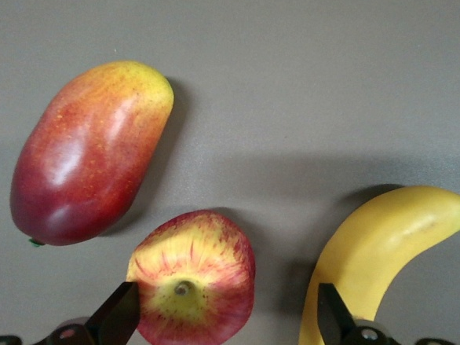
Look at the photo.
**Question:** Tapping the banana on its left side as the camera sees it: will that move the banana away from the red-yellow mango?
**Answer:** Yes.

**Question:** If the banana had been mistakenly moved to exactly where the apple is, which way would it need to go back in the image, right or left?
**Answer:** Right.

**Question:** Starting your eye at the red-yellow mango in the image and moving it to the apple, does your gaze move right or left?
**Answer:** Right.

